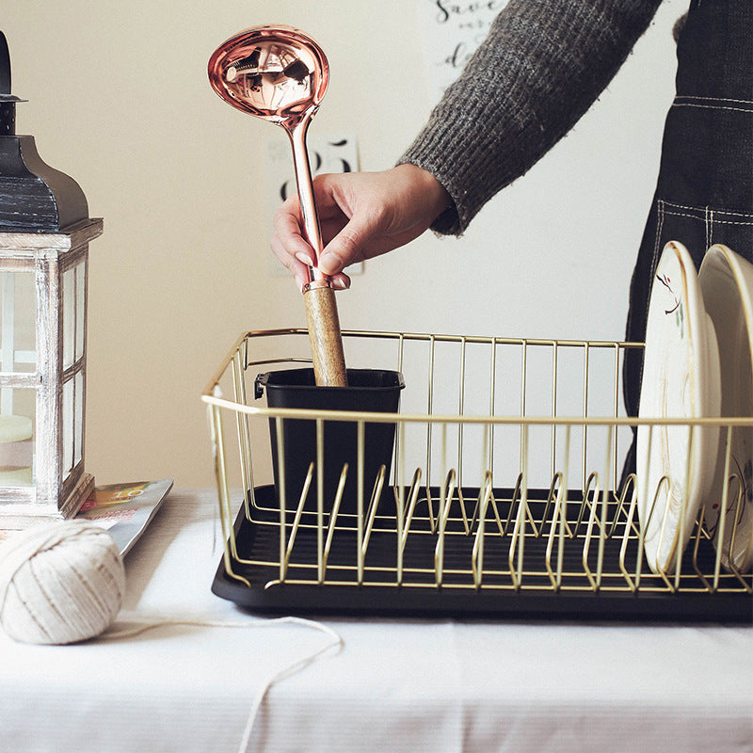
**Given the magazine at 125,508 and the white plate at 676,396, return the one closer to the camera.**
The white plate.

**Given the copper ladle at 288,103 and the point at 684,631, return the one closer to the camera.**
The point at 684,631.

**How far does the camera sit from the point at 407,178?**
That's 111.1 centimetres.

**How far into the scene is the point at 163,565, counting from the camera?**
Approximately 98.2 centimetres.

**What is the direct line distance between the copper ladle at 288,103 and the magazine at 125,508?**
Just about 36.2 centimetres.

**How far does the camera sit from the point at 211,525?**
Maybe 107.0 centimetres.

